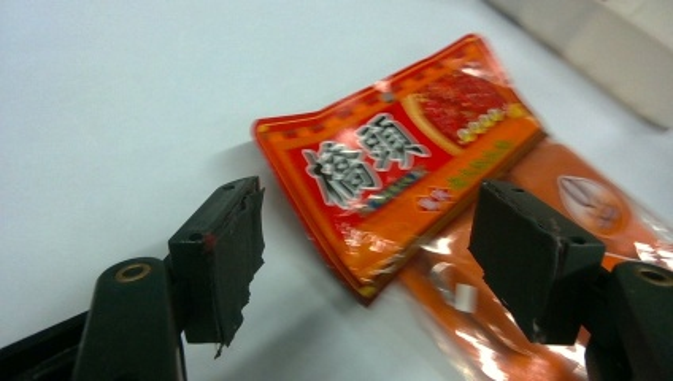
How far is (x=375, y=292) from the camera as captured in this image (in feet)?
0.449

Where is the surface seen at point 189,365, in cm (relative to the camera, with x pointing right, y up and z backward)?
(-5.0, -5.9, -11.6)

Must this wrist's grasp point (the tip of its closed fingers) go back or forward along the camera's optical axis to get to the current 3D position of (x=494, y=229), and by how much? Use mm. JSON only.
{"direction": "back", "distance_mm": 24}

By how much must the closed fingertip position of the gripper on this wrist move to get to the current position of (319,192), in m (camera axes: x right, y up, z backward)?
(-0.017, 0.007, -0.037)

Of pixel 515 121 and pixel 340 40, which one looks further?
pixel 340 40

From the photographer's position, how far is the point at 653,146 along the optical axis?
259 millimetres

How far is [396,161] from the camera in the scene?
6.84 inches

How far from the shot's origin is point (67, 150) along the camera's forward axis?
0.488 ft

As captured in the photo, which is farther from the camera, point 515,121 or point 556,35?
point 556,35

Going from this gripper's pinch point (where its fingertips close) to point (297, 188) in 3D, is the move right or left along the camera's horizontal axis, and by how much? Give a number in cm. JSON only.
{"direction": "left", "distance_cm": 2.6}

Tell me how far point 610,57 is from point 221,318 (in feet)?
1.128

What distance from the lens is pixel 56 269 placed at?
0.122 meters

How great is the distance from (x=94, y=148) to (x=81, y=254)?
2.02 inches

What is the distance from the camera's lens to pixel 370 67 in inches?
9.14

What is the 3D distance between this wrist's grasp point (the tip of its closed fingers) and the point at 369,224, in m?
0.038

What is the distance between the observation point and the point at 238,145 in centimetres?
17.1

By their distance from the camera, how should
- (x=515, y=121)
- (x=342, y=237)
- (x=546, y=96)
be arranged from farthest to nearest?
1. (x=546, y=96)
2. (x=515, y=121)
3. (x=342, y=237)

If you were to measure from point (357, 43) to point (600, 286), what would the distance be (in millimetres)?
219

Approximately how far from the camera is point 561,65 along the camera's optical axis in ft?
0.976

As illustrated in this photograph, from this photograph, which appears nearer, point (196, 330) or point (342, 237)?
point (196, 330)

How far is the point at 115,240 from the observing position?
0.435 feet

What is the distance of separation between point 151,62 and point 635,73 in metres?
0.345

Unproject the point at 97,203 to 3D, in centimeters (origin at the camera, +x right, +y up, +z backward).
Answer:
(-9.7, -0.5, -13.9)

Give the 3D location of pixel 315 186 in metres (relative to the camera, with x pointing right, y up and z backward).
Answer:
(-0.009, 0.002, -0.150)

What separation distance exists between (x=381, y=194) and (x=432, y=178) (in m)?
0.030

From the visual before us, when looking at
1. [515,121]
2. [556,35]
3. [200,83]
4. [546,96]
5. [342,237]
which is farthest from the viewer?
[556,35]

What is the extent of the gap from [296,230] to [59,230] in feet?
0.296
